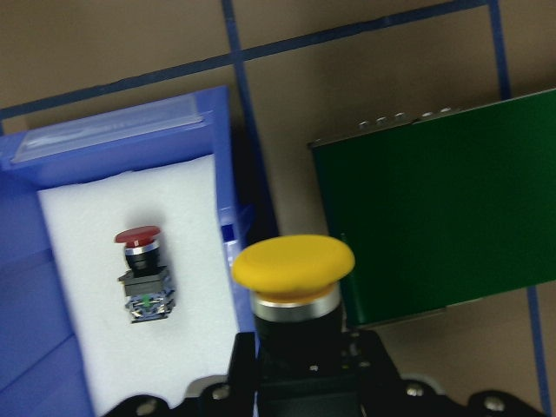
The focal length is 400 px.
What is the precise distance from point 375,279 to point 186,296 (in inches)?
6.68

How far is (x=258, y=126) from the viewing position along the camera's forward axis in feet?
1.24

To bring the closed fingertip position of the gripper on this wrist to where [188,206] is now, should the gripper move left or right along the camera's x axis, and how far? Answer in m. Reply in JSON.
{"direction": "left", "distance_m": 0.095}

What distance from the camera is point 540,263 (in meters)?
0.33

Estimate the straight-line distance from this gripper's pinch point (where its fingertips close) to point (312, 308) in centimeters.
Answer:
4.0

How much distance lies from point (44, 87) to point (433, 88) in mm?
362

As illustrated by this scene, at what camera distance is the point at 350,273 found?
326mm

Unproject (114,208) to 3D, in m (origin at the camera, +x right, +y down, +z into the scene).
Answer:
(-0.148, -0.001, 0.358)

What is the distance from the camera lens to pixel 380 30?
0.37m

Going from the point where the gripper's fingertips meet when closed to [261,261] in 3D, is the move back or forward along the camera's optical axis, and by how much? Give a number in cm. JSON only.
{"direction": "back", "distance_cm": 2.1}

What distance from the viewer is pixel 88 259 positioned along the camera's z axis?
363 mm

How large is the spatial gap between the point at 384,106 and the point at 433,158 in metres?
0.09

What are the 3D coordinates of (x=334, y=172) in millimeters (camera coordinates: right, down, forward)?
(42, -30, 316)

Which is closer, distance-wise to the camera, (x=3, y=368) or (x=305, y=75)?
(x=3, y=368)

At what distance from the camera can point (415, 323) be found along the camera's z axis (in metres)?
0.40

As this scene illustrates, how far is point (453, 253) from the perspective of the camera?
32.5 centimetres

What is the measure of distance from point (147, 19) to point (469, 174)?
311mm

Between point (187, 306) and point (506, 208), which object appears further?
point (187, 306)

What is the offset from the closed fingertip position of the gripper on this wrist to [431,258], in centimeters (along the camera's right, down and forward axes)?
(10.9, -1.8, 16.5)

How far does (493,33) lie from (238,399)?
0.39 m

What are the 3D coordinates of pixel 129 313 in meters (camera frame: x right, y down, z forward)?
(-0.136, 0.093, 0.362)

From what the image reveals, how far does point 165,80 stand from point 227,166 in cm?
15.7

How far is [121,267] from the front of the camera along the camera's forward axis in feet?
1.20

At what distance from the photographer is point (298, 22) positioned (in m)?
0.37
